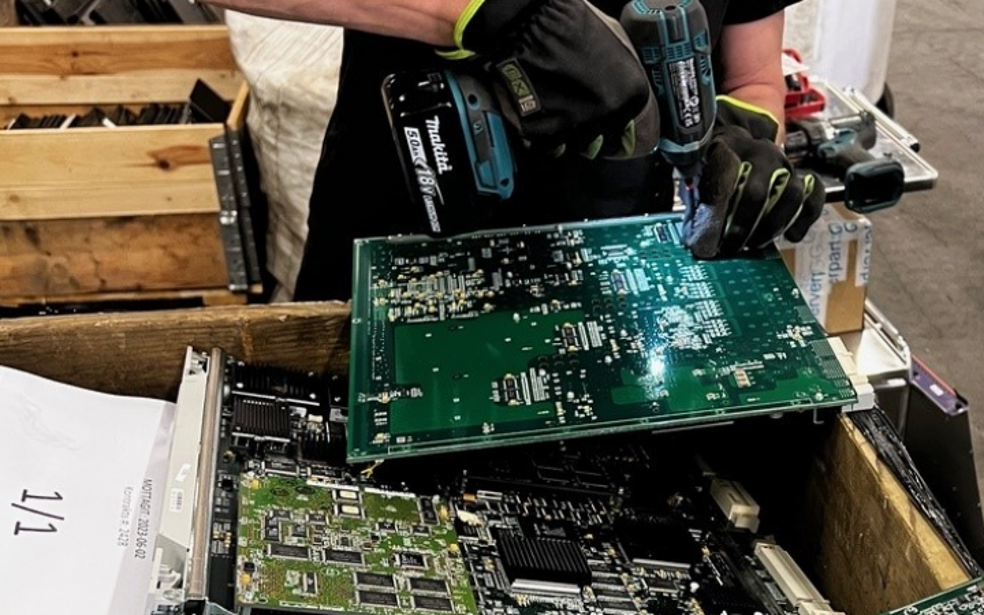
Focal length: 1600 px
Compute the depth of the power tool at pixel (450, 146) in camera coordinates. Tell me briefly. It's about 1.21 m away.
Checking: how far is the black and green work glove at pixel (749, 187) from my camera right now? Tell me briefly. Roughly 1.26 m.
In the actual world, the cardboard box at pixel (834, 268) is how far from the black and green work glove at pixel (749, 187)? Tell me briefly. It comes to 0.39 m.
depth check: the cordless drill at pixel (848, 159) vs the electronic component at pixel (573, 338), which is farther
Tell me briefly. The cordless drill is more distant.
What's the z-distance of the cardboard box at pixel (834, 268) from the camera? Tell me briefly. Depth: 1.62 m.
i need the depth for the glove cuff at pixel (748, 118)
Tell me briefly. Maybe 1.38 m.
Depth of point (287, 166) from the viewer? Tell me briefly. About 1.87 m from the camera.
